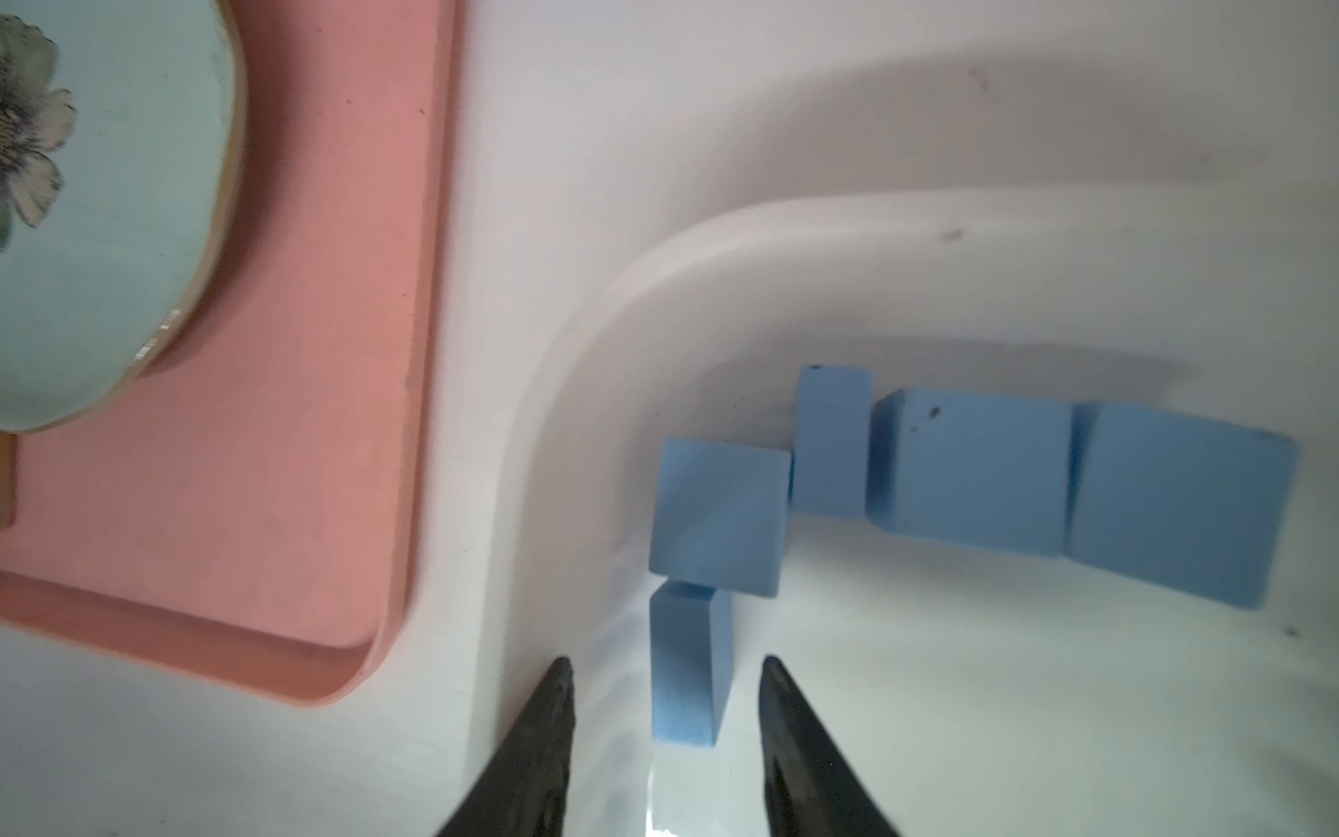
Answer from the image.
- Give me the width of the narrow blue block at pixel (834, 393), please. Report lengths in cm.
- About 1.5 centimeters across.
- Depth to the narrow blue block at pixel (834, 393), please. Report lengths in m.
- About 0.101 meters from the camera.
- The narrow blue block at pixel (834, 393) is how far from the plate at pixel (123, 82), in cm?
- About 31.0 centimeters.
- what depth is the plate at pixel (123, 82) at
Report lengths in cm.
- The plate at pixel (123, 82) sits about 19.8 centimeters away.
